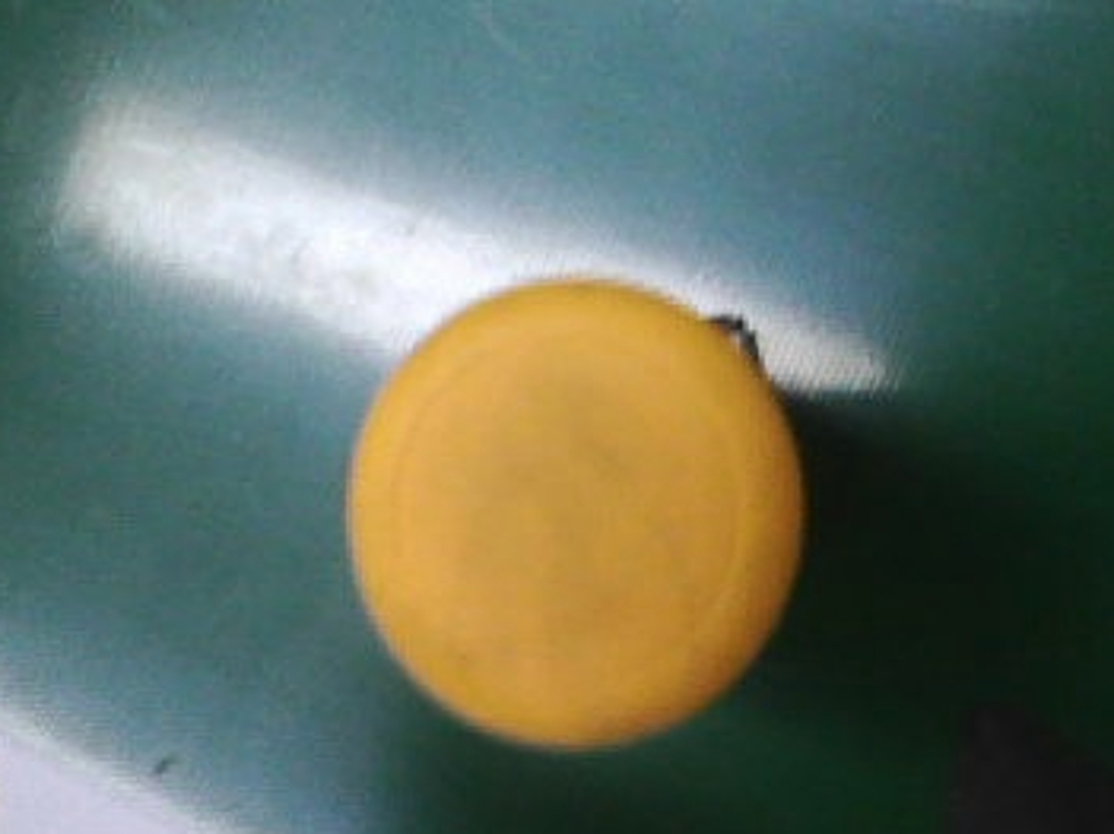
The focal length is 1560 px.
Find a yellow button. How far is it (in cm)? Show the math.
Location: (576, 489)
Opposite edges: (577, 283), (577, 746)
Span in the image = 746 - 283 = 463 px
True span ≈ 3.7 cm
Distance from the camera = focal length × true span / span in the image = 1560 × 3.7 / 463 = 12.5 cm
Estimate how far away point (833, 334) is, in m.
0.195
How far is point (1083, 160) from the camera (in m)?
0.189
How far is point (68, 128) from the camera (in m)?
0.216
